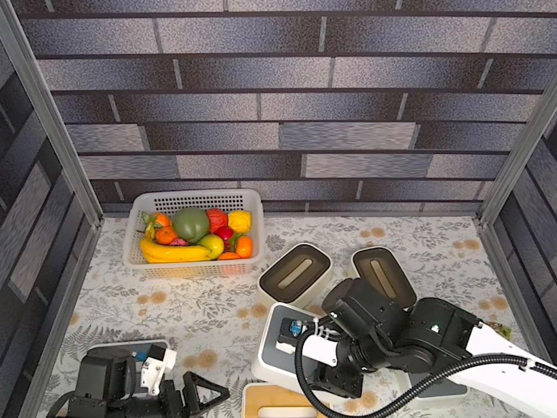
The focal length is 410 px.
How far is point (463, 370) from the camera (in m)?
0.431
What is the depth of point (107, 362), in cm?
52.4
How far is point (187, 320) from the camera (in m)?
1.019
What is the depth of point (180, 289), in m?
1.069
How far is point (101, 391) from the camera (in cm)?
51.9
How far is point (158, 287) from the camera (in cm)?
107.0
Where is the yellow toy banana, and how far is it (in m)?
(153, 253), 1.020 m
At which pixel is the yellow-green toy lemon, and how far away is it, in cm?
(213, 241), 106.1 cm
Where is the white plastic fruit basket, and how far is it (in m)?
(171, 232), 1.100 m
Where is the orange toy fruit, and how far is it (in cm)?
(244, 246), 108.5 cm
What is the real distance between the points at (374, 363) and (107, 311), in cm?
73.0
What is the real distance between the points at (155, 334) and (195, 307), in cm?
11.6
